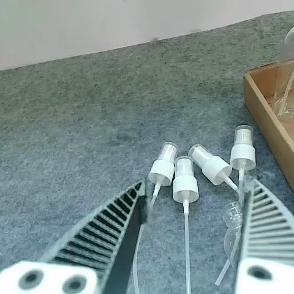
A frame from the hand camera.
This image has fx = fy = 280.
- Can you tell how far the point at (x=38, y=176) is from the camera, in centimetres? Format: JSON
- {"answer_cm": 32}
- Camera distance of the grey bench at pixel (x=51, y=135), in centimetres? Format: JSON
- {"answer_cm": 35}
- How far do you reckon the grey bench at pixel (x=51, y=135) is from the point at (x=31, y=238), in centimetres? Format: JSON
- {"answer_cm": 13}
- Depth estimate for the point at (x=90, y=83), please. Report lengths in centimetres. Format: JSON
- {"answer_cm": 41}
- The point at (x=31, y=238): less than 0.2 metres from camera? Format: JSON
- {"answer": false}
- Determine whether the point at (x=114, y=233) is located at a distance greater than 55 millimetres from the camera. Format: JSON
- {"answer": true}
